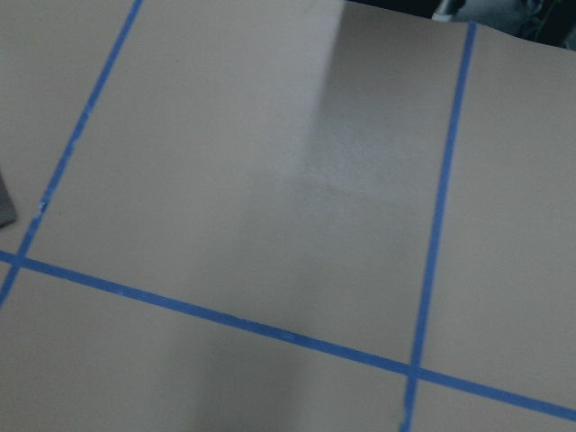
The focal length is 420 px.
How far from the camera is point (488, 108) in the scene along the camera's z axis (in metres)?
0.469

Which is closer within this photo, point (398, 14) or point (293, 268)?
point (293, 268)

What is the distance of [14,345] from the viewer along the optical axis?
1.299ft

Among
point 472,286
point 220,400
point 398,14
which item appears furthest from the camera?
point 398,14

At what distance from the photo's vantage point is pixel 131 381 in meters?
0.387

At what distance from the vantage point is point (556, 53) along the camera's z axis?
0.490m

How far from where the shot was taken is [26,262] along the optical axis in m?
0.419

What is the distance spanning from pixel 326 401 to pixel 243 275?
0.140m

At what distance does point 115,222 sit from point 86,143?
0.101 metres

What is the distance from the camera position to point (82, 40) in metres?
0.499

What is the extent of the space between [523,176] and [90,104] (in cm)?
48.5

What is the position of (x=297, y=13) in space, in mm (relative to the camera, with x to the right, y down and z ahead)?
(10, -246, 509)

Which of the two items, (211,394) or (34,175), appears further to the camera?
(34,175)

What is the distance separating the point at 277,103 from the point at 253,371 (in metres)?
0.285

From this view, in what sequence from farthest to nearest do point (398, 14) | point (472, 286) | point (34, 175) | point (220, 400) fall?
point (398, 14) → point (34, 175) → point (472, 286) → point (220, 400)

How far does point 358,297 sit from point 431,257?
0.085 metres

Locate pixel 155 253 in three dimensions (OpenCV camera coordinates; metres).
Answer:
(-0.136, 0.039, 0.422)

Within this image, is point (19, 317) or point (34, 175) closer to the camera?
point (19, 317)

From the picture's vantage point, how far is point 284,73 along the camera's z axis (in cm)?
48.4

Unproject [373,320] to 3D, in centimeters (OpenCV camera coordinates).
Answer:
(8.2, 10.3, 40.2)

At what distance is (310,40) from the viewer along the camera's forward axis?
0.497m

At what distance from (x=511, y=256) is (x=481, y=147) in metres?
0.122

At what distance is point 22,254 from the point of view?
422 mm
